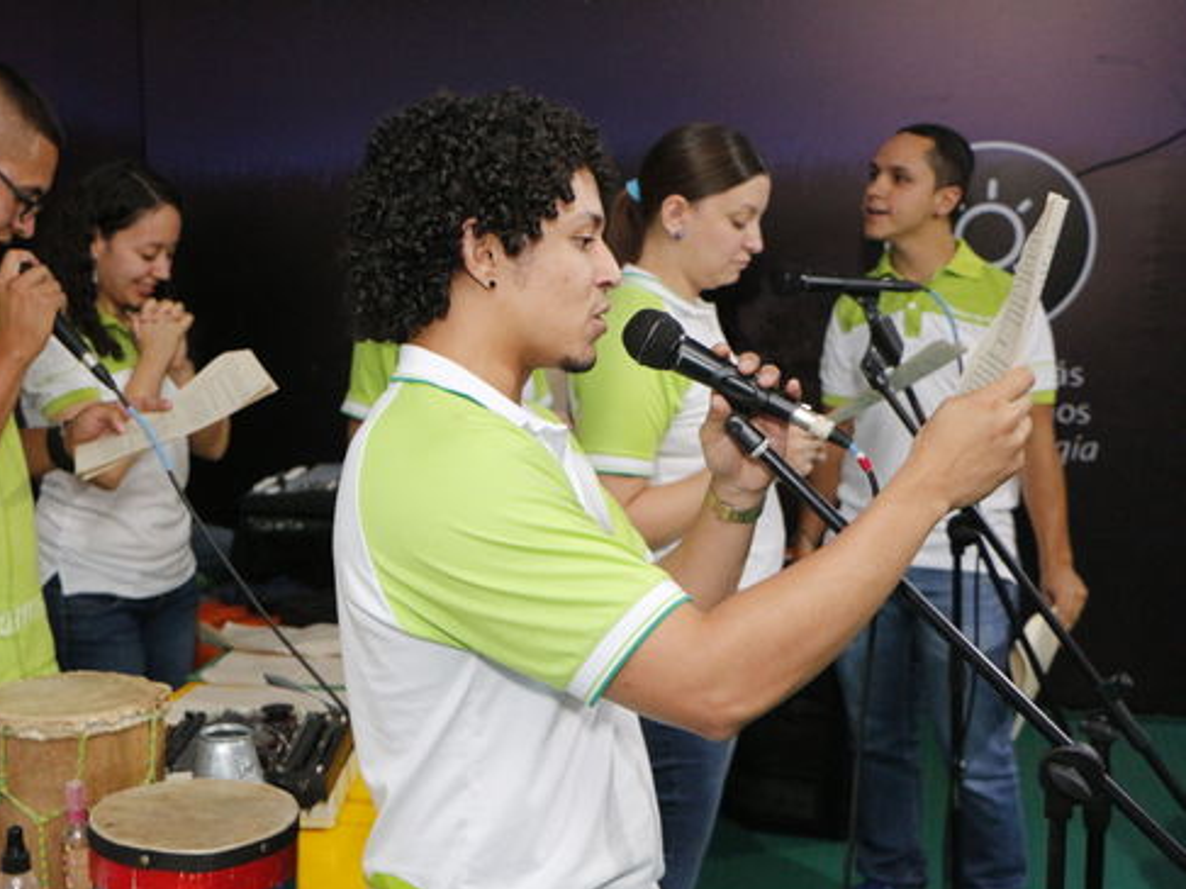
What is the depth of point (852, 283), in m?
2.37
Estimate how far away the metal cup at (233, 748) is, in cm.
189.6
